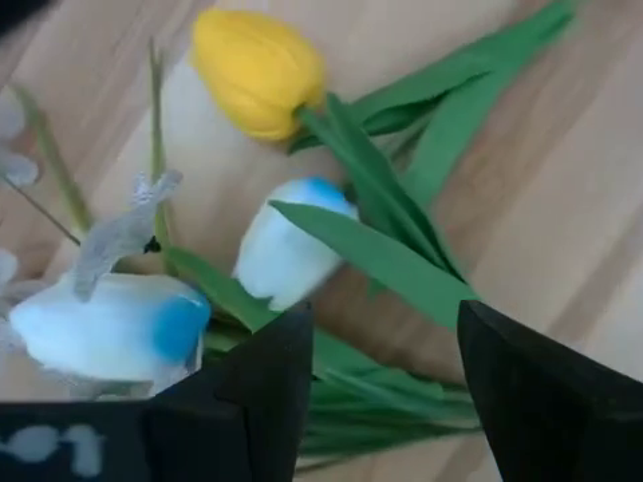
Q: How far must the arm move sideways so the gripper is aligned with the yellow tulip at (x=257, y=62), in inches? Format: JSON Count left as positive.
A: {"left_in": 1.5}
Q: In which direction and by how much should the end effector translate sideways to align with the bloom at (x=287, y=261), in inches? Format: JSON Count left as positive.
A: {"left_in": 1.1}
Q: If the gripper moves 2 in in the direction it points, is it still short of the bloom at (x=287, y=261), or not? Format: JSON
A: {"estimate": false}
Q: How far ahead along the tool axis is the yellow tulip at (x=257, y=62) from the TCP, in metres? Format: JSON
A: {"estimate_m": 0.042}
